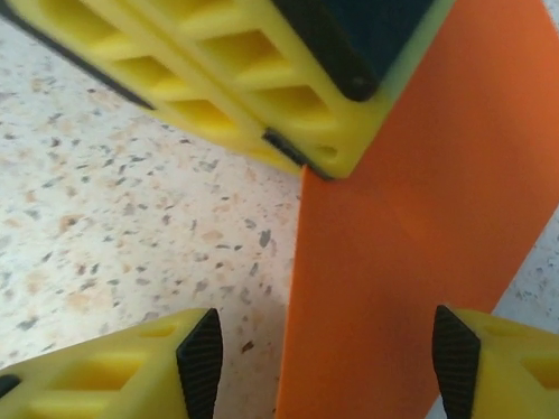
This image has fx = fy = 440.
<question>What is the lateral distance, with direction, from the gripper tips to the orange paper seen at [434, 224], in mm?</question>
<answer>I'd say 30 mm to the right.</answer>
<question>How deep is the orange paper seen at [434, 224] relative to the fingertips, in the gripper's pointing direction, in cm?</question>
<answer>About 3.6 cm, forward only.</answer>
